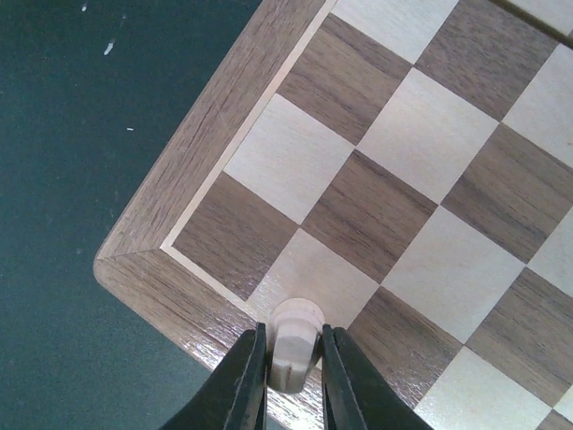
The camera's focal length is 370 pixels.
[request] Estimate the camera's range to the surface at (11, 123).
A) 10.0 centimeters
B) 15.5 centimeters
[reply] B) 15.5 centimeters
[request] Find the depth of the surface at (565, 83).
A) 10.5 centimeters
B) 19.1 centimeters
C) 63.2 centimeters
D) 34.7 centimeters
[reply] A) 10.5 centimeters
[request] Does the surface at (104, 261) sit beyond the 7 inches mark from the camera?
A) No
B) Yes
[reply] A) No
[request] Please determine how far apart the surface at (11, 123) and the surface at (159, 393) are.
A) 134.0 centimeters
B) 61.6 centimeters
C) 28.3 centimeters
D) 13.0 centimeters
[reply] D) 13.0 centimeters
